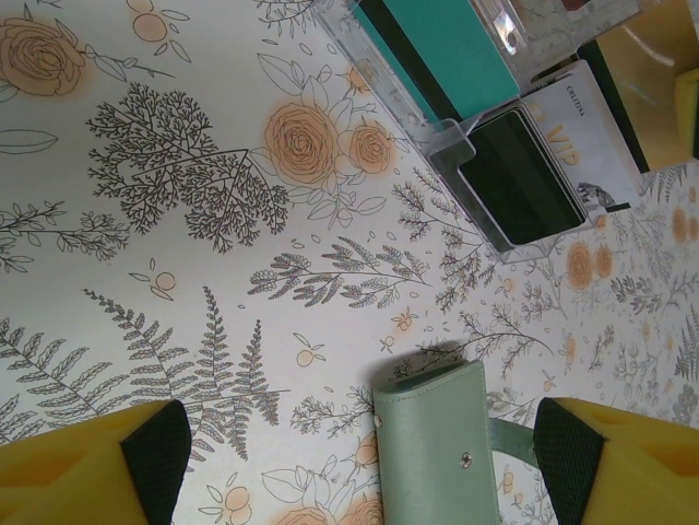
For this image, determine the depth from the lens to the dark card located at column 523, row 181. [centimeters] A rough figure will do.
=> 24 centimeters.
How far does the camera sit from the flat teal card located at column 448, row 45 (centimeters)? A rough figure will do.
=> 21 centimeters.
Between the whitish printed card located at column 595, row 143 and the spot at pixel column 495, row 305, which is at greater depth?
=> The spot at pixel column 495, row 305.
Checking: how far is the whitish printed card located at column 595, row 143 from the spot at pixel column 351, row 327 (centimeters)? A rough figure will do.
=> 17 centimeters.
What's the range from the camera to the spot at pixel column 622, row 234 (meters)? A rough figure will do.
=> 0.39 meters.
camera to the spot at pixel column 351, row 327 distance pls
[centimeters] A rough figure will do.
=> 22 centimeters.
